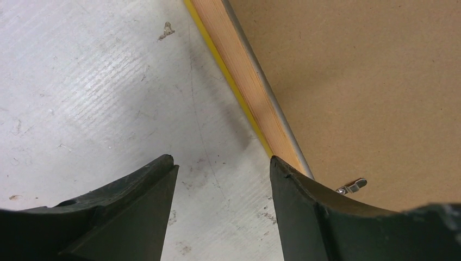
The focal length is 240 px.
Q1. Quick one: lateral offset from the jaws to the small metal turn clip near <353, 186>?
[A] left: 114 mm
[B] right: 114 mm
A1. B

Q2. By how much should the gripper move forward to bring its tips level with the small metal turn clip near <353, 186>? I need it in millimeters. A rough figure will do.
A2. 14 mm.

